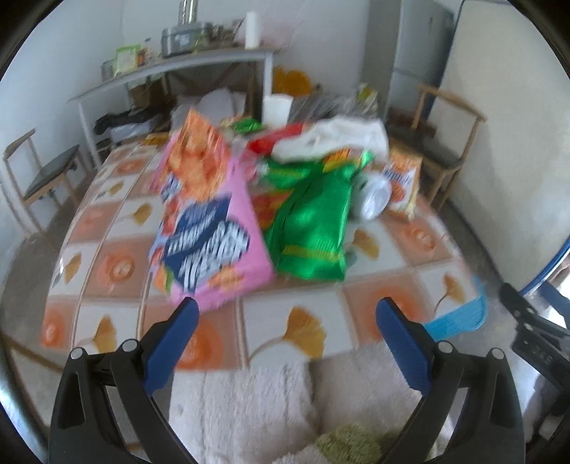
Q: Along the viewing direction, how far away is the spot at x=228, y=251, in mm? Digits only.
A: 166
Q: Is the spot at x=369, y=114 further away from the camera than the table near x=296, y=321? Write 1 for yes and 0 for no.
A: 1
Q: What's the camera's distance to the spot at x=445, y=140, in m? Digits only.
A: 1.162
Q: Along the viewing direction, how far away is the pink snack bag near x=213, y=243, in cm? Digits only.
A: 16.9
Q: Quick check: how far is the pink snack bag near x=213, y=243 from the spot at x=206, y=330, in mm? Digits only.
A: 75
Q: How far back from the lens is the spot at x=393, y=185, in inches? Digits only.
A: 11.2
